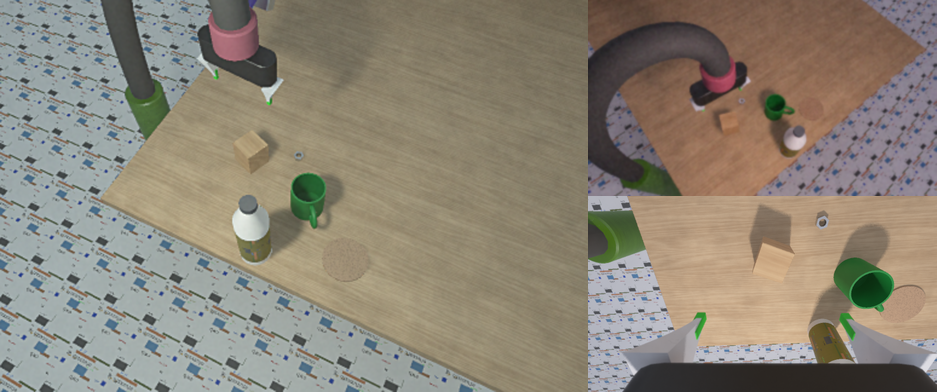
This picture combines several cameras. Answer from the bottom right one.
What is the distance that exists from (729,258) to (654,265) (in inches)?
6.03

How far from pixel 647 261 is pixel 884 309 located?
1161mm

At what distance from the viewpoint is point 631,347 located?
1.332m

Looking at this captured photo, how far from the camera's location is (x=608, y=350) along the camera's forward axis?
135.2 centimetres

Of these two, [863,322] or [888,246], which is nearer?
[888,246]

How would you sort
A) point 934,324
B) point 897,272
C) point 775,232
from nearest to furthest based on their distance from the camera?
point 775,232 → point 897,272 → point 934,324

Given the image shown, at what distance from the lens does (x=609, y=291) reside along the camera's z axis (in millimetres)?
1121

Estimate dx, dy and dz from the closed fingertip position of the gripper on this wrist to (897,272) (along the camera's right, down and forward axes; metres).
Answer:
(0.260, -0.060, 0.208)

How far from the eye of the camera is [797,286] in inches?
14.47

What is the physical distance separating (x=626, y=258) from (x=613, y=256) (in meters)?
0.876

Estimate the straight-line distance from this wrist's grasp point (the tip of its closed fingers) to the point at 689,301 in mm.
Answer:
299

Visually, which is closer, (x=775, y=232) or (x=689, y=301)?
(x=775, y=232)

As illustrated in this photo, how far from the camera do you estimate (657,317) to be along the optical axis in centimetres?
120.4

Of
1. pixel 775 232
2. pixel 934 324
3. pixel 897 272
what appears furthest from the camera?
pixel 934 324

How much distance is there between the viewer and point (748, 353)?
1334mm

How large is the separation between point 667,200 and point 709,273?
14.3 cm

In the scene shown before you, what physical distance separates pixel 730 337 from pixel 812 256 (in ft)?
0.875

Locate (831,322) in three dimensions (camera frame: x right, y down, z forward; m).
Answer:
(0.156, 0.064, 0.400)

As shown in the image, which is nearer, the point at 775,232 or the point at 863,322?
the point at 775,232

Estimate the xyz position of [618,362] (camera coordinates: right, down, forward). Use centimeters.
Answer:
(-115.7, 55.4, 140.8)

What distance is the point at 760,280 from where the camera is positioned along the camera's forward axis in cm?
36.3

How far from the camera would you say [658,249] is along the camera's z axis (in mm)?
338

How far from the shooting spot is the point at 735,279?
36.2 centimetres

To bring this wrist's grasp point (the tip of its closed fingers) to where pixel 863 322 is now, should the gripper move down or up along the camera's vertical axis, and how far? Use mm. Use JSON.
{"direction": "down", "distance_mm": 48}

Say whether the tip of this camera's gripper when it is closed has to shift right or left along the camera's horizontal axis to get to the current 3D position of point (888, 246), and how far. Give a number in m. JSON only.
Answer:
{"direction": "right", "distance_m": 0.225}

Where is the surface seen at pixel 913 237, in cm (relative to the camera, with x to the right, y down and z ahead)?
(27.4, -10.4, 31.9)

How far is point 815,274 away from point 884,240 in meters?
0.136
